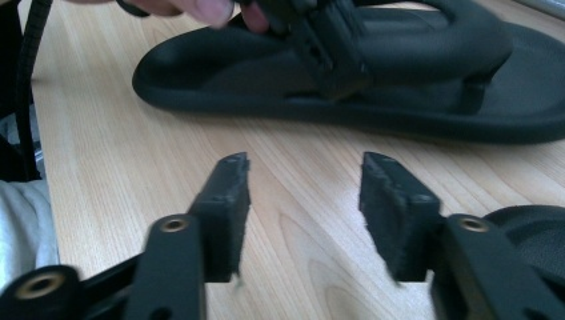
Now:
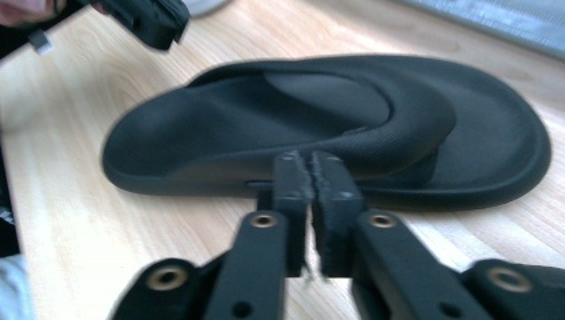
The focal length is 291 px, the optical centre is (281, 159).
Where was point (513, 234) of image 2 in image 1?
[548, 186]
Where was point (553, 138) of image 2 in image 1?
out of view
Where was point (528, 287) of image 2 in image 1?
on the gripper
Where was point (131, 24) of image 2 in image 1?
moved
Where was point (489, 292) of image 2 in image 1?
on the gripper
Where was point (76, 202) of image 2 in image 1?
[102, 125]
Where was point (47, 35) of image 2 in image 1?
out of view
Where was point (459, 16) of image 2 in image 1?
out of view
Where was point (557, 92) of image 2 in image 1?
out of view
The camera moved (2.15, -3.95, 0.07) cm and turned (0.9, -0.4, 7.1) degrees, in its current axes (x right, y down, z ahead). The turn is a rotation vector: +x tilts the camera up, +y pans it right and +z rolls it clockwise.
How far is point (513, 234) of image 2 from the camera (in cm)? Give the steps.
In image 1: (548, 186)
Lens distortion: small
Corrected for the turn = (548, 186) rotated by (-0.9, 0.4, -7.1) degrees = (554, 157)
Disparity in y = 157 - 234 = -77 px
Pixels from centre = 157 - 159 = -2 px
Depth = (focal length × move down - pixels from centre × move ahead) / disparity = (291 × (-3.95) - (-2) × 0.07) / (-77) = (-1149.45 - (-0.14)) / (-77) = -1149.31 / (-77) = 14.9 cm
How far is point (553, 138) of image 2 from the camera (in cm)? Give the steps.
In image 1: out of view, so can't triangulate
Estimated depth ≈ 16.9 cm
